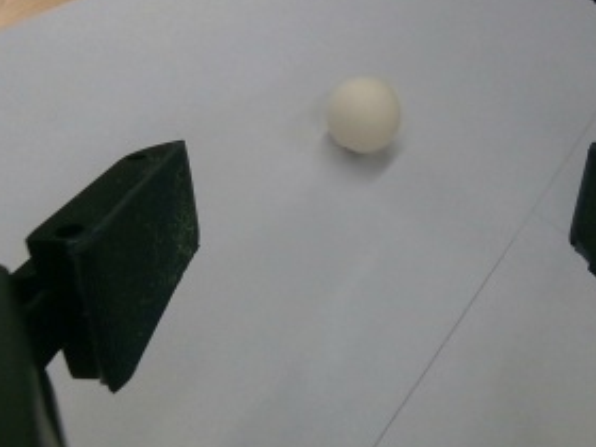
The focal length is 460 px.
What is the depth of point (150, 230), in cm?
8.1
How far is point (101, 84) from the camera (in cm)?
25.7
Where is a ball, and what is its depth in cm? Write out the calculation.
Pixel: (362, 113)
Opposite edges: (324, 116), (401, 116)
Apparent size = 401 − 324 = 77 px
Real size ≈ 4.0 cm
Distance = focal length × real size / apparent size = 460 × 4.0 / 77 = 23.9 cm
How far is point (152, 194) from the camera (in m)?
0.08
